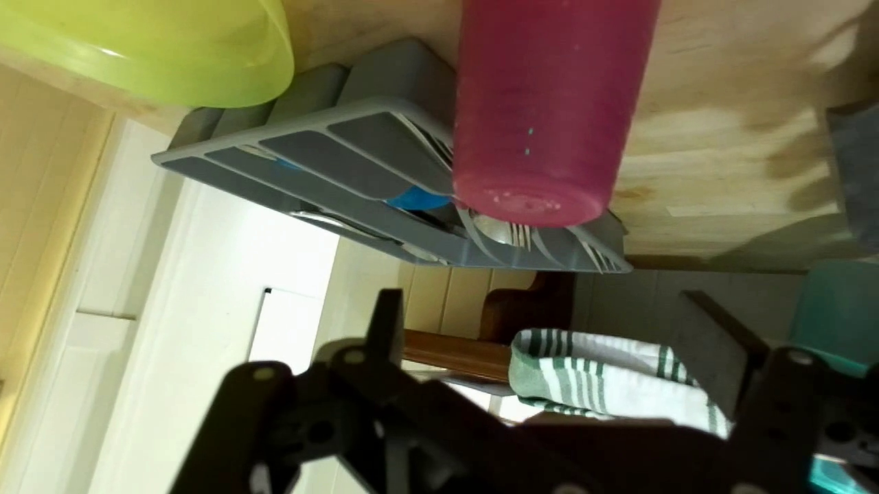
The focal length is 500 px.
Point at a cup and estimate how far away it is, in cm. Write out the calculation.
Position in the image: (549, 103)
Endpoints: (456, 106), (633, 115)
Apparent span = √((633 − 456)² + (115 − 106)²) = 177 px
Physical span ≈ 6.0 cm
Distance = focal length × physical span / apparent span = 500 × 6.0 / 177 = 16.9 cm
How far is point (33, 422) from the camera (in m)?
1.37
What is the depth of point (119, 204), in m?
1.51
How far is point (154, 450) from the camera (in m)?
1.58
